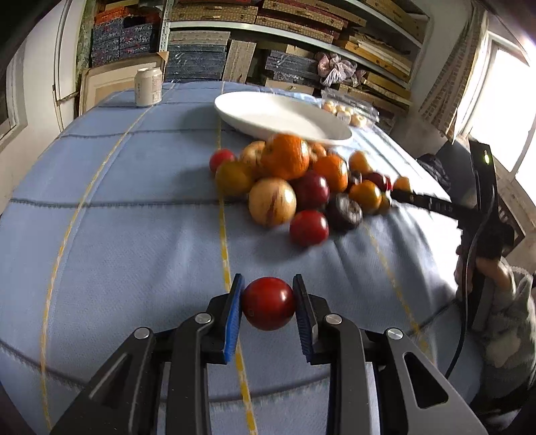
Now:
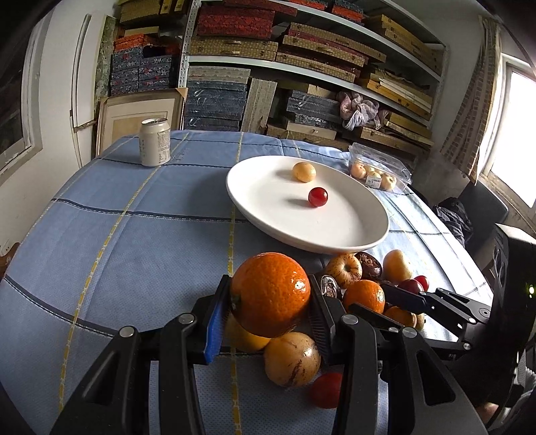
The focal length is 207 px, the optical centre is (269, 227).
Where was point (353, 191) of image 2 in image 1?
[321, 116]
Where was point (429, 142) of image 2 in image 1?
[407, 102]
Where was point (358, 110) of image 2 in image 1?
[336, 69]
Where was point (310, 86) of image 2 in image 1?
[288, 46]
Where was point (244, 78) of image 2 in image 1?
[224, 40]
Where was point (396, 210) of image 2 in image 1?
[364, 139]
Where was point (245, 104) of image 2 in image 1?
[225, 64]
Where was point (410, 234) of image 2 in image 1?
[376, 156]
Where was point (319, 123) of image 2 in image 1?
[297, 80]
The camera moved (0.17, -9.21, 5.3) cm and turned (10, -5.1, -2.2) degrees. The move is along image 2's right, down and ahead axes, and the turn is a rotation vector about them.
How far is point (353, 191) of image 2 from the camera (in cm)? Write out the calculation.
Match in image 1: (321, 116)
Lens distortion: too large to triangulate
Estimated depth ≈ 36.5 cm
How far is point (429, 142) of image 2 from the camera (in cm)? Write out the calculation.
Match in image 1: (407, 102)
Lens distortion: too large to triangulate
Estimated depth ≈ 118.2 cm
